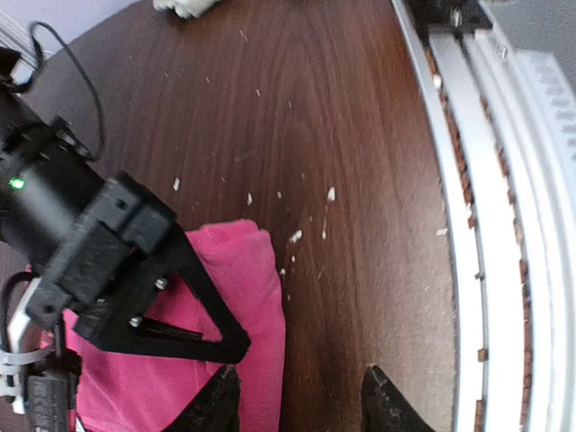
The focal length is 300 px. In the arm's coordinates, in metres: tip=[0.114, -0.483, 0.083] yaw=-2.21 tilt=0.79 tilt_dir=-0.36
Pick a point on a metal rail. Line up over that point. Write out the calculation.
Metal rail: at (486, 234)
Spot straight below the gripper: (332, 359)
Error right in the image ~ 0.093 m
Error up in the image ~ 0.064 m
Image right, in the arm's axes = (cos(yaw), sin(yaw)) = (cos(-2.21), sin(-2.21)) = (-0.597, -0.803)
Image up, in the arm's axes = (-sin(yaw), cos(yaw)) = (0.803, -0.597)
Move = error right * image right + error up * image up = 0.093 * (-0.597, -0.803) + 0.064 * (0.803, -0.597) = (-0.004, -0.113) m
Goal = tip + move = (0.114, -0.483) + (-0.004, -0.113) = (0.110, -0.596) m
Distance to move = sqrt((-0.004)**2 + (-0.113)**2) = 0.113 m
Lined up already (within 0.02 m)? 0.113 >= 0.02, so no
